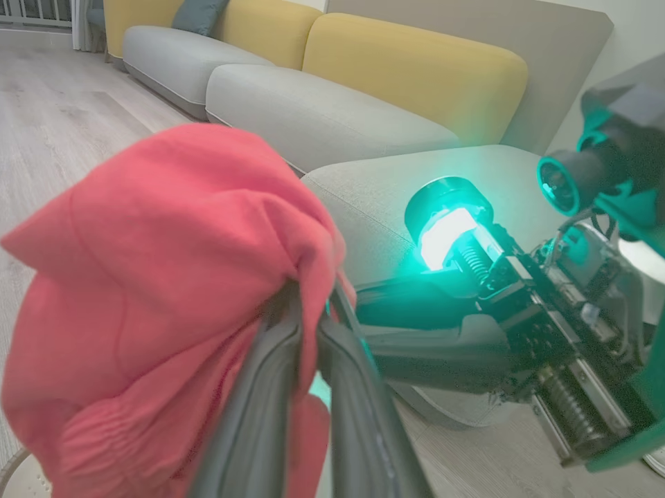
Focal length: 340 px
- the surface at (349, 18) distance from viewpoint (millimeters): 1806
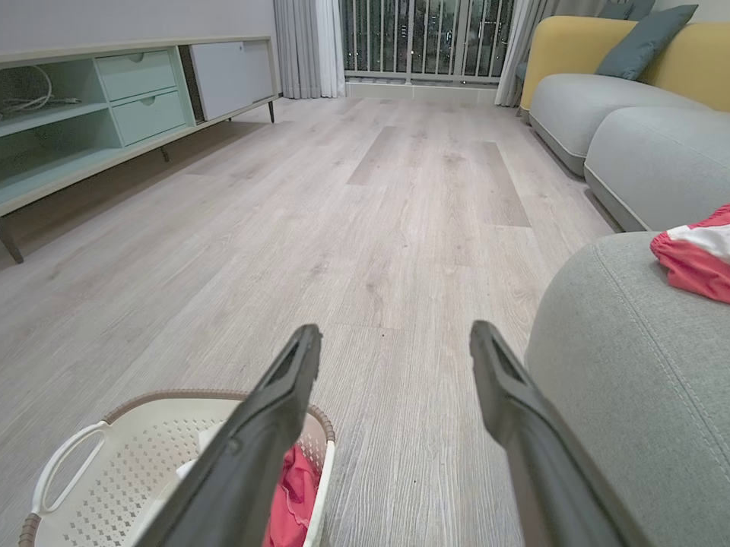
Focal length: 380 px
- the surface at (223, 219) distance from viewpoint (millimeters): 1397
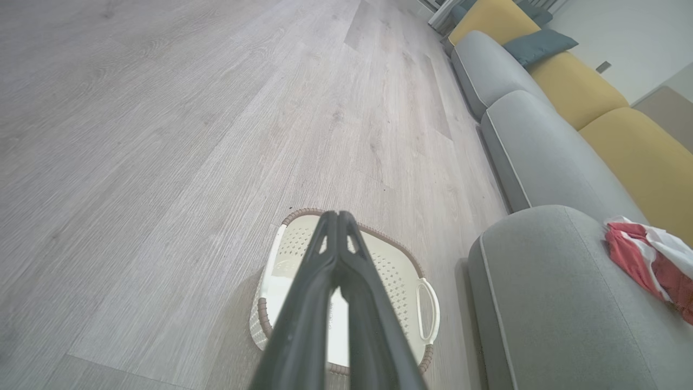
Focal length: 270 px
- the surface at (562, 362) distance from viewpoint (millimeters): 463
